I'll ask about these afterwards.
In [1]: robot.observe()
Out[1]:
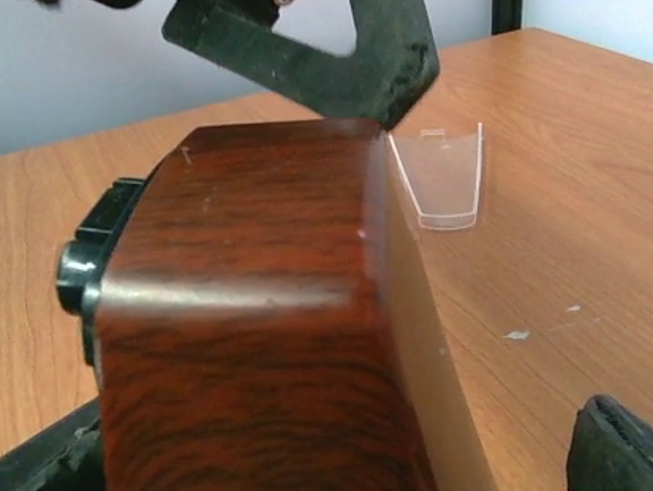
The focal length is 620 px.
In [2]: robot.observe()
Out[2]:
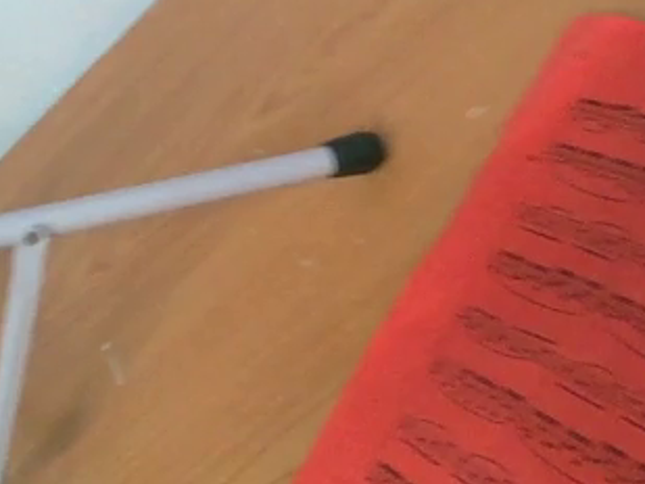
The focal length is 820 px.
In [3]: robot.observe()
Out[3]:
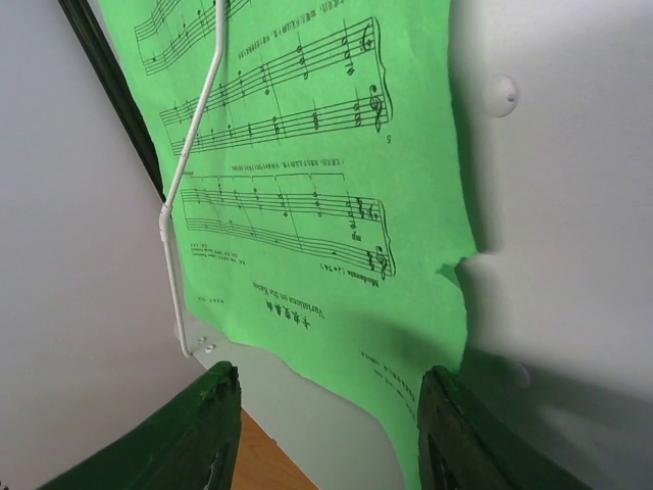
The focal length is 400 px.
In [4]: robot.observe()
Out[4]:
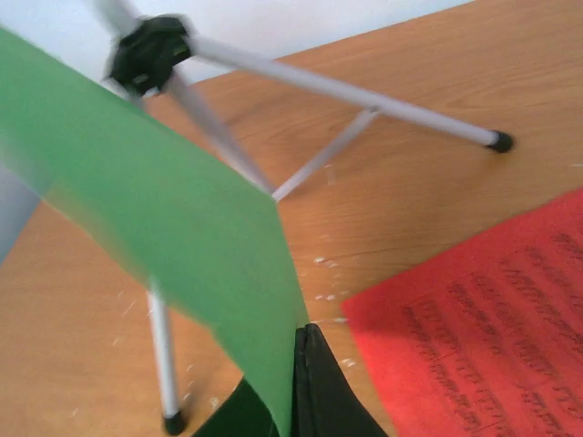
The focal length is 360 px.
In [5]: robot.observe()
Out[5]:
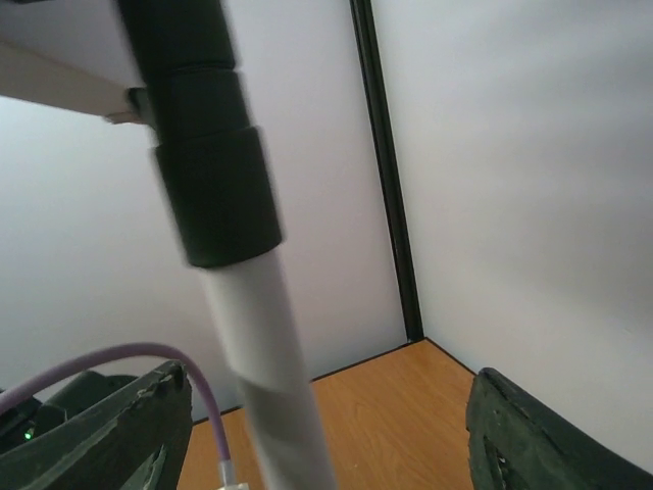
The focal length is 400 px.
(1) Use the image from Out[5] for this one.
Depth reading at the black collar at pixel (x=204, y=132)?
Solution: ~81 millimeters
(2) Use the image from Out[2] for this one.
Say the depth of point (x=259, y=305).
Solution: ~390 millimeters
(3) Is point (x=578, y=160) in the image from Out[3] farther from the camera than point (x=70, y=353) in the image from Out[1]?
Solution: No
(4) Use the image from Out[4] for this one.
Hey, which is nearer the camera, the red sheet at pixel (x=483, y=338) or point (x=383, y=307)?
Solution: The red sheet at pixel (x=483, y=338)
